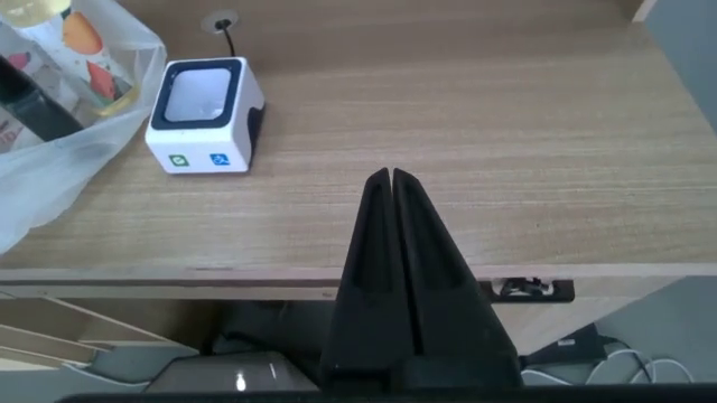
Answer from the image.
Q1. Is the spot at pixel (223, 196) nearer to the camera than the spot at pixel (61, 96), or the other way round? Answer in JSON.
A1. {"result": "spot at pixel (223, 196)"}

Q2. Can you tell how far the spot at pixel (308, 83) is from the camera, in inches? Roughly is fine. Answer in JSON.
A2. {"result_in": 19}

Q3. Which one is less deep in the scene, the spot at pixel (76, 330) or the spot at pixel (354, 139)? Answer in JSON.
A3. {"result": "spot at pixel (354, 139)"}

